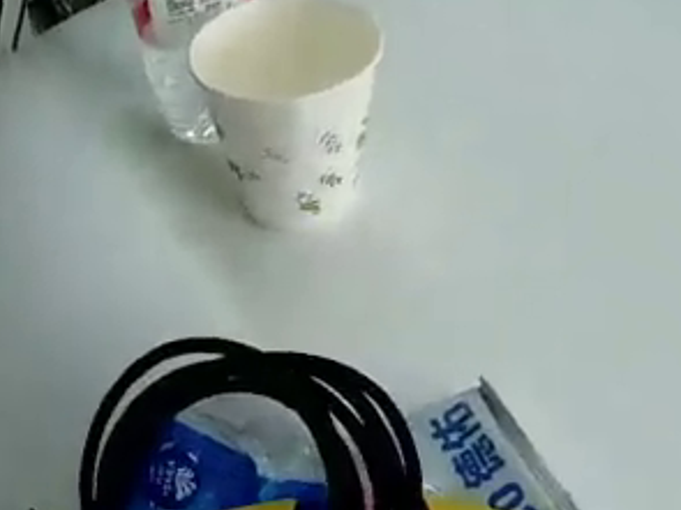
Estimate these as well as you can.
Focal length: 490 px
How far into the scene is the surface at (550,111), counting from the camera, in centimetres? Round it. 26
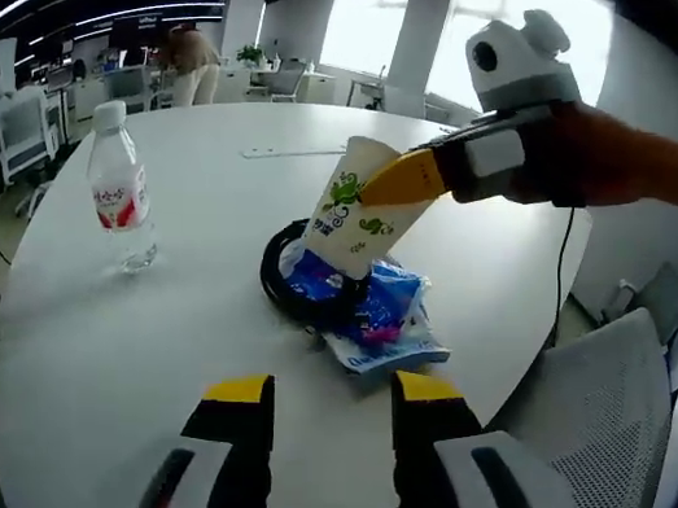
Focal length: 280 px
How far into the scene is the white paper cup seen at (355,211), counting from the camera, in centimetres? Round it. 16
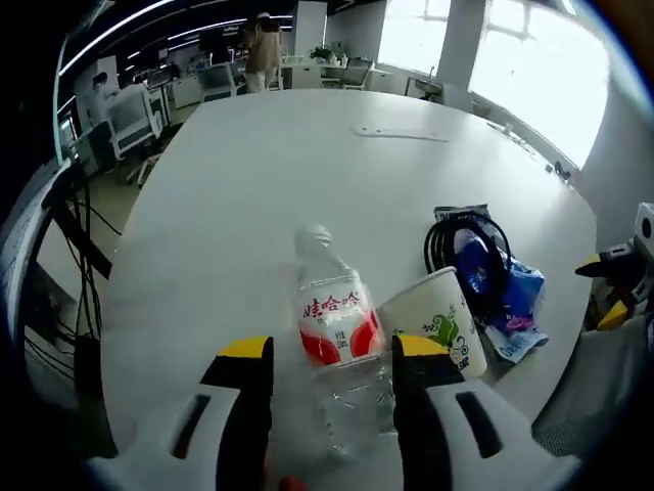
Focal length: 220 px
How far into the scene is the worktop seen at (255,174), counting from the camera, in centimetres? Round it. 30
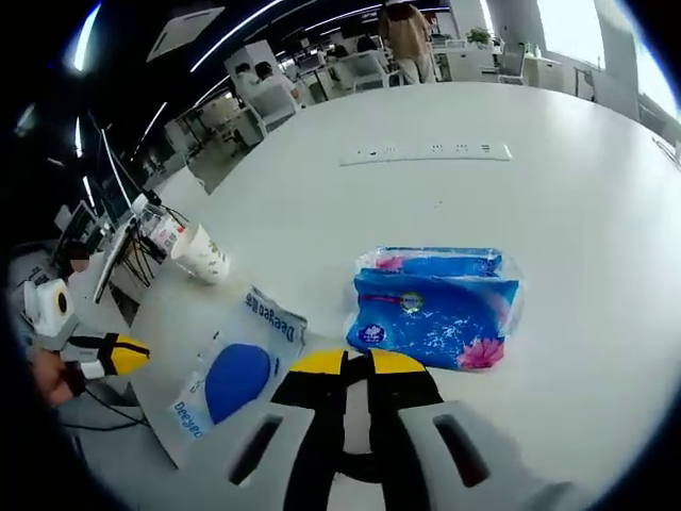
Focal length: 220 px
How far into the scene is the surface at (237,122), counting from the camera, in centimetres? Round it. 336
